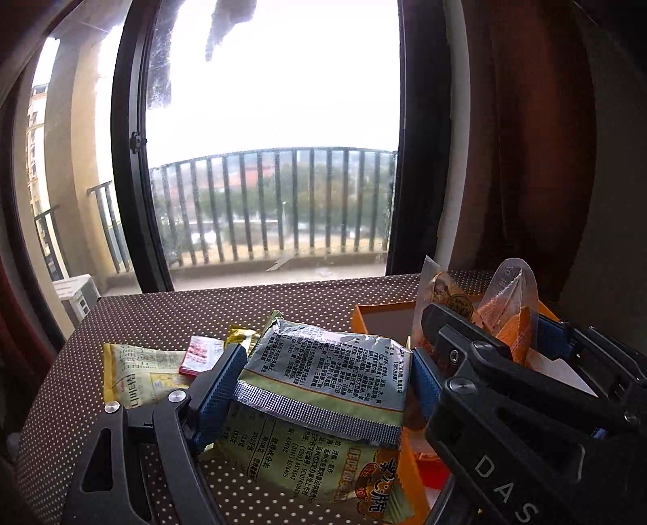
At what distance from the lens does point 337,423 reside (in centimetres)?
8.2

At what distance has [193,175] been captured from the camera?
1.811ft

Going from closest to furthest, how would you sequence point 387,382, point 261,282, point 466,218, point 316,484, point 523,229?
point 316,484 < point 387,382 < point 523,229 < point 466,218 < point 261,282

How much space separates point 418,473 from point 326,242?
655 mm

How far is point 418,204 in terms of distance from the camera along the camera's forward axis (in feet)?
2.088

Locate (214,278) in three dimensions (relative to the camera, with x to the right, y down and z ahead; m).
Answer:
(-0.349, -0.011, 0.719)

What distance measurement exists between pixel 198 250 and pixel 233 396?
685mm

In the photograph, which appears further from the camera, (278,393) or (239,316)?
(239,316)

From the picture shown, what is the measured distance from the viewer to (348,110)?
53.3cm

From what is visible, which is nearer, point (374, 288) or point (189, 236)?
point (374, 288)

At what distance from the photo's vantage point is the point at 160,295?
1.562 feet

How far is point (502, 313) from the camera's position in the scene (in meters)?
0.113

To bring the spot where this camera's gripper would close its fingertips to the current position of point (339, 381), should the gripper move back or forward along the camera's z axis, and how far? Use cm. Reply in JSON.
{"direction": "back", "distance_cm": 3.5}

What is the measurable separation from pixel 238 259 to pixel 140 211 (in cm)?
32.8

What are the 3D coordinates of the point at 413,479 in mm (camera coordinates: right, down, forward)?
(55, 129, 116)

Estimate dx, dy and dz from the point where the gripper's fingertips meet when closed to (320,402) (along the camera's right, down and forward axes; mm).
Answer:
(-2, 12, -43)

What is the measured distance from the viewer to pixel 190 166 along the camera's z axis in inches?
21.10

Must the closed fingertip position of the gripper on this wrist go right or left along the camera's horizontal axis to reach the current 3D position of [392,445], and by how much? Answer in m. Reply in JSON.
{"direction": "right", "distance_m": 0.024}

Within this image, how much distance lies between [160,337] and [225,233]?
1.227ft

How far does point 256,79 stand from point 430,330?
663 millimetres

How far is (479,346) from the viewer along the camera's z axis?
7.7cm

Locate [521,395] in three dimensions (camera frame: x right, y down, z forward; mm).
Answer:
(56, 33, 50)

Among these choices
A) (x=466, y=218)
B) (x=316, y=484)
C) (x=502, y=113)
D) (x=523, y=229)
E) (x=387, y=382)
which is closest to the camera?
(x=316, y=484)

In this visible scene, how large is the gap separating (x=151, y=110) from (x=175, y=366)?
64.8 centimetres

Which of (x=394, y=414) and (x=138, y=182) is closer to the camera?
(x=394, y=414)

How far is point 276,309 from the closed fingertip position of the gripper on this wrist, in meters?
0.339

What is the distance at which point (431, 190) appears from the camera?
1.989ft
